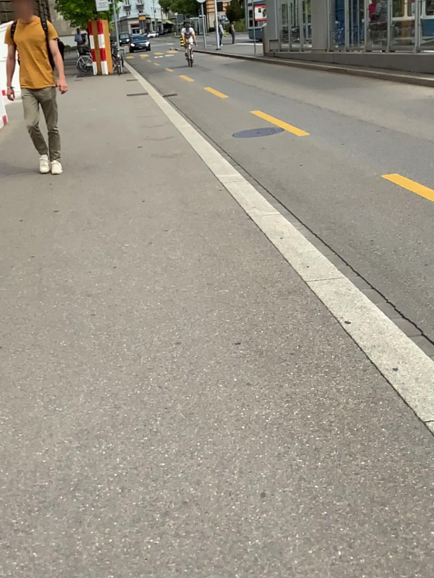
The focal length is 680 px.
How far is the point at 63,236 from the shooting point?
489cm

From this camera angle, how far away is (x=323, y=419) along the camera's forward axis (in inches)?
101

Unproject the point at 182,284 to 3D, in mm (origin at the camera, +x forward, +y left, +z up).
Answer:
(3937, 201, 25)

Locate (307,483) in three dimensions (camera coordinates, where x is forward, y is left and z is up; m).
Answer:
(2.23, -0.29, -0.62)

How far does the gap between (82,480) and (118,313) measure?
140 centimetres

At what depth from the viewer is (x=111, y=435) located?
2522mm

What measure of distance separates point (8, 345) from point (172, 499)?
4.75 ft

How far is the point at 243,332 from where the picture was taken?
330cm

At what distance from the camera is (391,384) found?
280 centimetres

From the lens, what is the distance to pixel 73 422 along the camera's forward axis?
2.61 meters

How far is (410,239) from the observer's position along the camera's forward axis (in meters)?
4.70

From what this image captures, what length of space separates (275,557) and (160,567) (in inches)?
12.6

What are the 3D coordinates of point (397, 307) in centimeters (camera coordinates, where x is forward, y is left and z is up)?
(375, -98, -10)

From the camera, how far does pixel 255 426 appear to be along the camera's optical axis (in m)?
2.55

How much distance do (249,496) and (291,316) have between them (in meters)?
1.40

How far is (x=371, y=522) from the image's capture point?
205cm
